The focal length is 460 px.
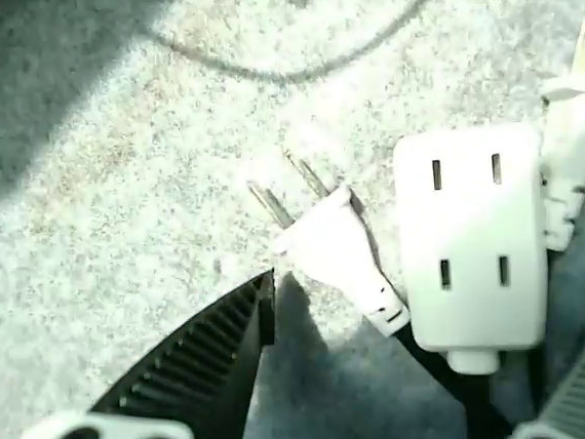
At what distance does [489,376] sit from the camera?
4.57 inches

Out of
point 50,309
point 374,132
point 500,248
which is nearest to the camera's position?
point 500,248

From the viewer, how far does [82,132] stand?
0.14 m

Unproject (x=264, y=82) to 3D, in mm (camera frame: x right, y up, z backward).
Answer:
(-8, 37, -125)

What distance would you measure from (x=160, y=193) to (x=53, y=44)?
2.12 inches

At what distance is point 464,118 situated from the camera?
0.12m

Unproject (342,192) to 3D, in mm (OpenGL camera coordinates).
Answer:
(13, 7, -118)

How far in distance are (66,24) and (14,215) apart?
0.192 feet

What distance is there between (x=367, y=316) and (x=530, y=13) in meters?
0.08

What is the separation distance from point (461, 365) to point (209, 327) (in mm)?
58

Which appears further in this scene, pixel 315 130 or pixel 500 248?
pixel 315 130

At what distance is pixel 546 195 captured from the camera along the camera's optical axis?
0.338 feet

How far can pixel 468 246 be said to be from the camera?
9.7cm

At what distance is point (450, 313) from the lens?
10.0cm

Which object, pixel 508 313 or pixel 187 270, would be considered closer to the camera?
pixel 508 313

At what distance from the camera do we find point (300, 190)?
0.12 metres

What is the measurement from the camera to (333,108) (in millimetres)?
121
